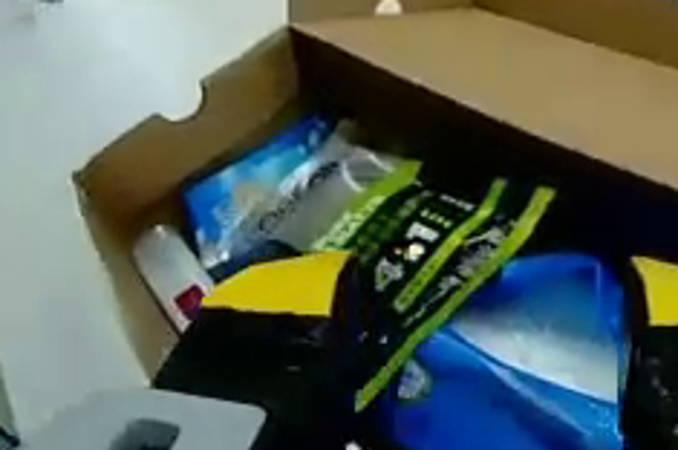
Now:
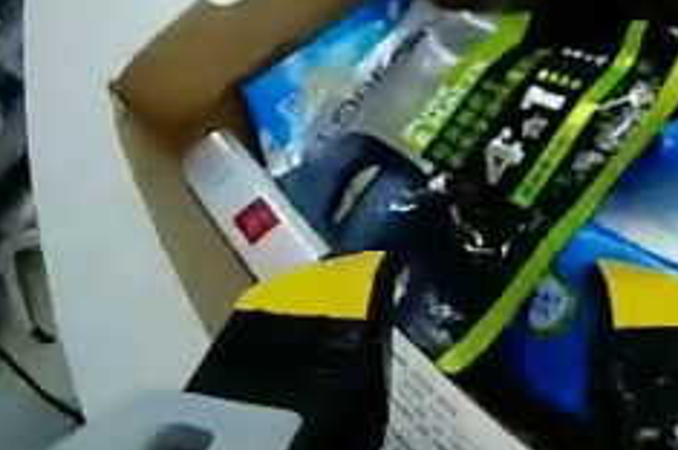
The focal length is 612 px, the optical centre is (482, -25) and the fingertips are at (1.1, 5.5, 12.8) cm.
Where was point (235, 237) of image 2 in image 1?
[174, 314]
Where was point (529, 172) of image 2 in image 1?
[406, 286]
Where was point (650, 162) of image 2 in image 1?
[493, 288]
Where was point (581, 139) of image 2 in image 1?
[446, 266]
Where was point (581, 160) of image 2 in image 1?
[444, 281]
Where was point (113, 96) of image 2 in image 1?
[77, 186]
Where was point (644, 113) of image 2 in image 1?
[493, 252]
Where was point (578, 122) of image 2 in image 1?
[445, 253]
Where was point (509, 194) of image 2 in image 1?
[390, 301]
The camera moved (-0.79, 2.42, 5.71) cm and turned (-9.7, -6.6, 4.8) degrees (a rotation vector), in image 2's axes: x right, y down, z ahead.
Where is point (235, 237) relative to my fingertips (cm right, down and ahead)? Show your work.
Match in image 1: (174, 314)
Lens distortion: too large to triangulate
Depth by eye: about 19.1 cm
Right of the camera: about -8.8 cm
Down from the camera: about 9.3 cm
From the fingertips = (right, down, depth) - fingertips = (-8.8, 9.3, 19.1) - (1.1, 5.5, 12.8) = (-9.9, 3.8, 6.3) cm
If I closed now, would that point be between the fingertips? no
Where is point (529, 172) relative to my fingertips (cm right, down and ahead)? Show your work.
Match in image 1: (406, 286)
Lens distortion: too large to triangulate
Depth by eye: about 16.2 cm
Right of the camera: about 1.3 cm
Down from the camera: about 5.4 cm
From the fingertips = (right, down, depth) - fingertips = (1.3, 5.4, 16.2) - (1.1, 5.5, 12.8) = (0.2, -0.1, 3.4) cm
If I closed now, would that point be between the fingertips? no
